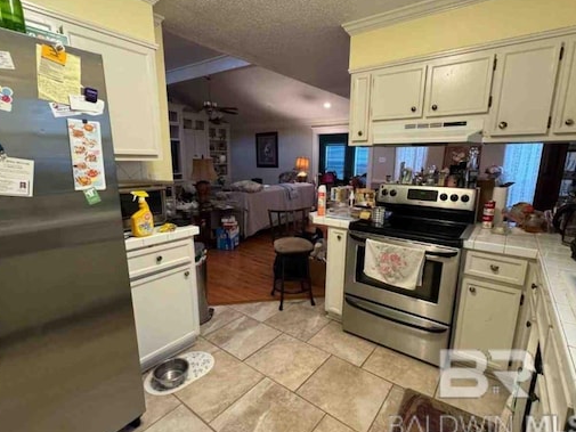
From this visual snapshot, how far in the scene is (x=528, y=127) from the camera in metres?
1.83

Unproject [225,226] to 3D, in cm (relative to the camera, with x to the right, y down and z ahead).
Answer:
(-99, 17, 469)

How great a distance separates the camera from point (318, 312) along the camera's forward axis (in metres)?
2.72

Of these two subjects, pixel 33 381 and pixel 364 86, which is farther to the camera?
pixel 364 86

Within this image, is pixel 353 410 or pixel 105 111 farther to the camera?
pixel 353 410

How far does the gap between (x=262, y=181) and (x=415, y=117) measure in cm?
649

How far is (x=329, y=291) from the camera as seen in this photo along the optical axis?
252 cm

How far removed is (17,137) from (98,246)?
0.48 m

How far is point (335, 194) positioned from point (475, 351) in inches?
65.9

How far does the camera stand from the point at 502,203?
2018mm

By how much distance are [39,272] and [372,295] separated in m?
1.92

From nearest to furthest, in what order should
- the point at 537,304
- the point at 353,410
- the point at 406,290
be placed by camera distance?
1. the point at 537,304
2. the point at 353,410
3. the point at 406,290

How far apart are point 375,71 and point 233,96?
5.46m

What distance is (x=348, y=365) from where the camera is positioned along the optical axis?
201 centimetres

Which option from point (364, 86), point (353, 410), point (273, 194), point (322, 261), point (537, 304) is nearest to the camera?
point (537, 304)

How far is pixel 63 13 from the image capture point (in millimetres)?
1585

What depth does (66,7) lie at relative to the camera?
1613 millimetres

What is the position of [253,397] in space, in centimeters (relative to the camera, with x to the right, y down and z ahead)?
(-20, 109, 175)

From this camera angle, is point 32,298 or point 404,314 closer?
point 32,298

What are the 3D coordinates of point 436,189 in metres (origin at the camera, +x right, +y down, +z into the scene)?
(1.10, -0.19, 2.15)

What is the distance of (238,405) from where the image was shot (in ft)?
5.55

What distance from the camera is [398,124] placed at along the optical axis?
7.46ft

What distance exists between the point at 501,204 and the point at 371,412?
161 cm
